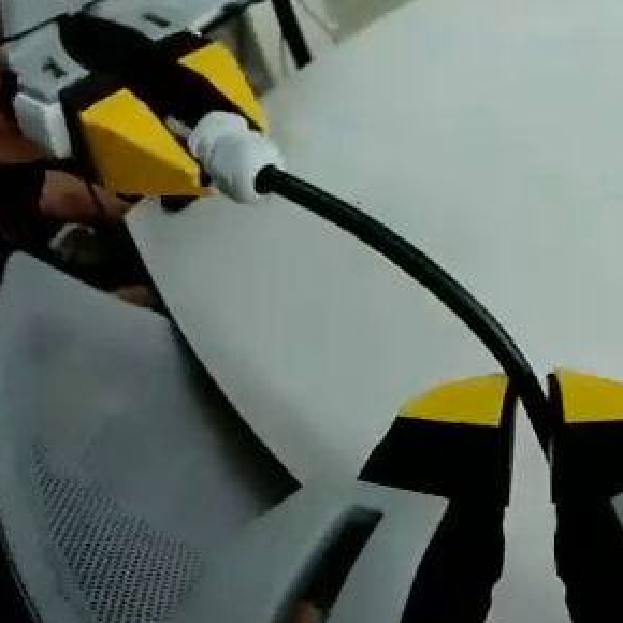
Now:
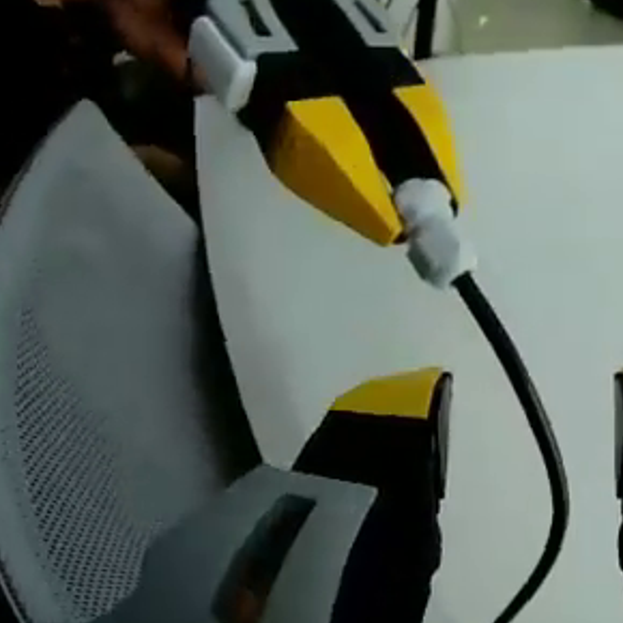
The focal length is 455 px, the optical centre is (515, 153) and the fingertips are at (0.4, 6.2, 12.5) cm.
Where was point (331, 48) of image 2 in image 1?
[120, 58]
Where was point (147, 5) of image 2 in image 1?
out of view
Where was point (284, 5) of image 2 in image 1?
[77, 47]
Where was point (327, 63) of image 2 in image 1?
[116, 70]
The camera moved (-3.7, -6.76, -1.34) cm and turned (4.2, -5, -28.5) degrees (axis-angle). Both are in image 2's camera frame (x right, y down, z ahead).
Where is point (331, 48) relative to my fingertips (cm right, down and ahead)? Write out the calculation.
In image 1: (120, 58)
Lens distortion: too large to triangulate
Depth ≈ 14.7 cm
Right of the camera ≈ -6.4 cm
Down from the camera ≈ -3.7 cm
From the fingertips = (right, down, depth) − fingertips = (-6.4, -3.7, 14.7) − (0.4, 6.2, 12.5) = (-6.8, -9.9, 2.2) cm
Between the fingers? no
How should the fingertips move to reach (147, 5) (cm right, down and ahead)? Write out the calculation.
In image 1: out of view, so can't triangulate
Depth ≈ 13.1 cm
Right of the camera ≈ -14.9 cm
Down from the camera ≈ -6.0 cm
From the fingertips = (right, down, depth) − fingertips = (-14.9, -6.0, 13.1) − (0.4, 6.2, 12.5) = (-15.3, -12.2, 0.6) cm
Between the fingers? no
